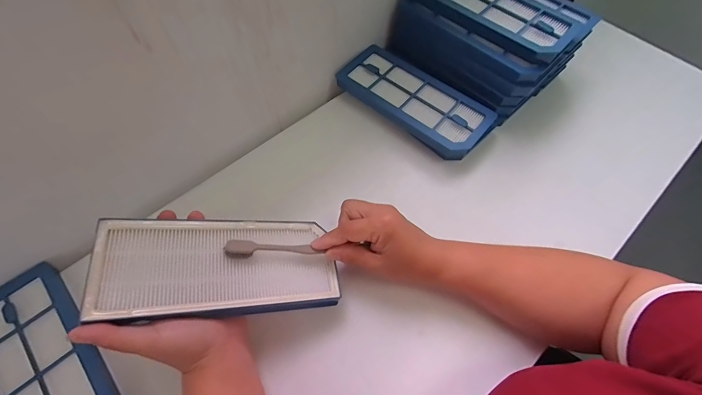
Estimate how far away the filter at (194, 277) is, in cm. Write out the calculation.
Edge pixels: (87, 274), (338, 274)
Physical size: about 22.4 cm
Size in the image = 338 - 87 = 251 px
Focal length: about 340 px
Depth = focal length * physical size / size in the image = 340 * 22.4 / 251 = 30.3 cm
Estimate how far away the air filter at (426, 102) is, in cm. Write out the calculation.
Edge pixels: (348, 62), (479, 142)
Physical size: about 21.1 cm
Size in the image = sqrt((479 - 348)^2 + (142 - 62)^2) = 153 px
Depth = focal length * physical size / size in the image = 340 * 21.1 / 153 = 46.9 cm
